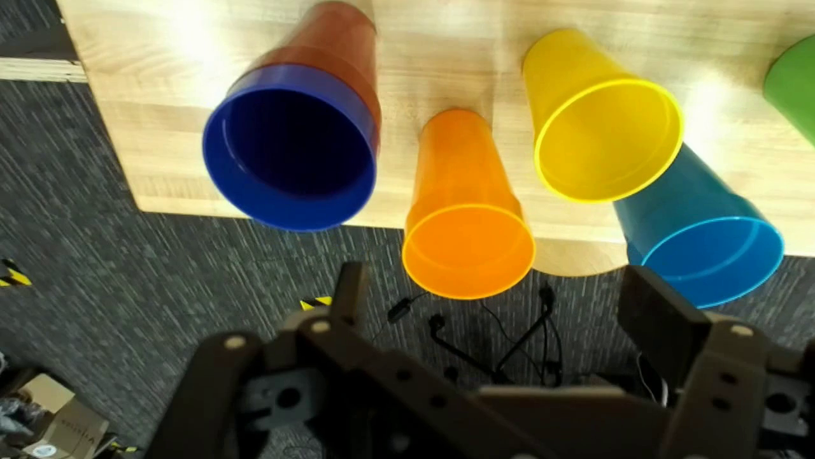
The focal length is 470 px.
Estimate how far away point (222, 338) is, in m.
0.104
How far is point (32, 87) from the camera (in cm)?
147.6
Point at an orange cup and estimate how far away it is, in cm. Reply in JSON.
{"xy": [468, 245], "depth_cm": 36.4}
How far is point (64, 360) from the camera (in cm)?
246.3
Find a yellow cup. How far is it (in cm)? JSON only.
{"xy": [609, 139], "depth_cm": 33.2}
